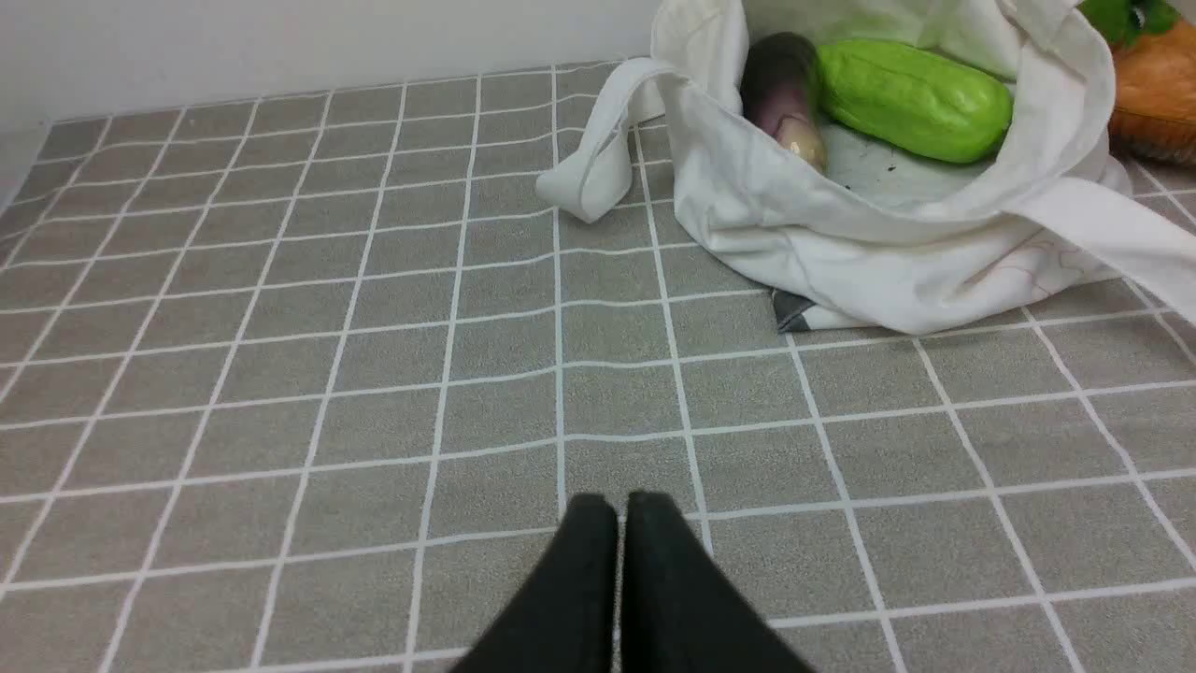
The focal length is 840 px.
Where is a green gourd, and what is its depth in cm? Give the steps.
Position in the image: (903, 94)
Endpoints: (821, 66), (1005, 133)
Apparent span = sqrt((1005 - 821)^2 + (133 - 66)^2) = 196 px
Actual span ≈ 9.9 cm
Distance from the camera = focal length * actual span / apparent span = 840 * 9.9 / 196 = 42.4 cm
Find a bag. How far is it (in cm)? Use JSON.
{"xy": [919, 250], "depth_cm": 32.8}
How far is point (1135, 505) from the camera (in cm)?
27.2
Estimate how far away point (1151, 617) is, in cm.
24.4
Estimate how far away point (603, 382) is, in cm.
33.3
